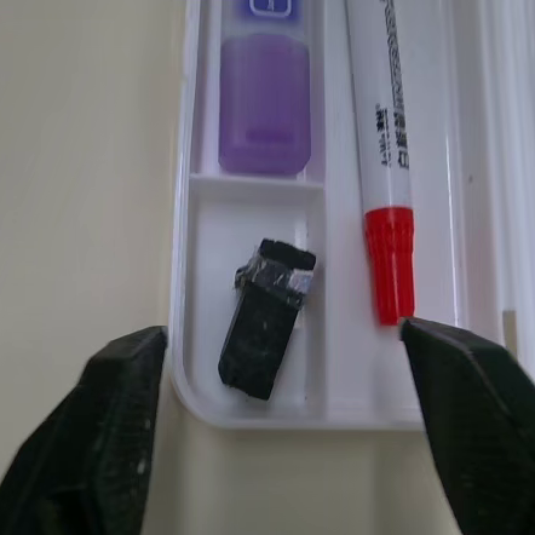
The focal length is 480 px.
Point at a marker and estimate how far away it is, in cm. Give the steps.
Pixel: (384, 159)
Edges: (360, 161), (408, 158)
Apparent span = sqrt((408 - 360)^2 + (161 - 158)^2) = 48 px
Actual span: about 1.5 cm
Depth = focal length * actual span / apparent span = 480 * 1.5 / 48 = 15.0 cm
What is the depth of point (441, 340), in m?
0.084
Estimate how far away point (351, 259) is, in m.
0.158
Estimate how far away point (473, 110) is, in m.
0.166
